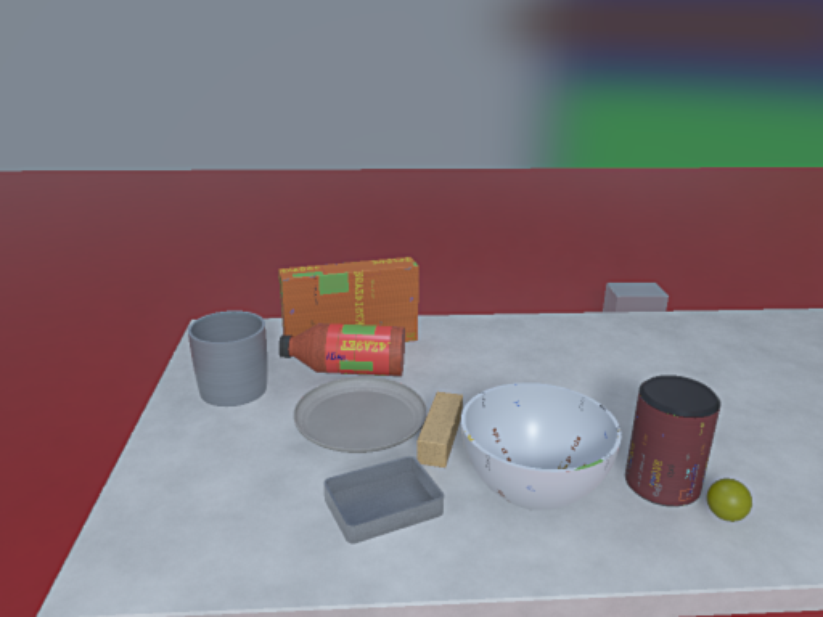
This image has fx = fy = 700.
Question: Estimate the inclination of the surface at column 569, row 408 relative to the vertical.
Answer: 12 deg.

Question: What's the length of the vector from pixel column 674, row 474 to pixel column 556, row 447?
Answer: 4.7 inches.

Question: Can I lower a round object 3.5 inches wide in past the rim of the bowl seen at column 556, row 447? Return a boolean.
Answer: True

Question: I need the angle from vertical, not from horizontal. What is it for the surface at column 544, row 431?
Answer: 33 deg.

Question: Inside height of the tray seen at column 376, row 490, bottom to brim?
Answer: 0.7 inches.

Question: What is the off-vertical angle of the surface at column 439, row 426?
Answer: 90 deg.

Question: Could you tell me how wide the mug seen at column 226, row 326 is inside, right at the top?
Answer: 3.3 inches.

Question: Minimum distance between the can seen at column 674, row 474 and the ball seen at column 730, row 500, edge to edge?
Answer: 0.3 inches.

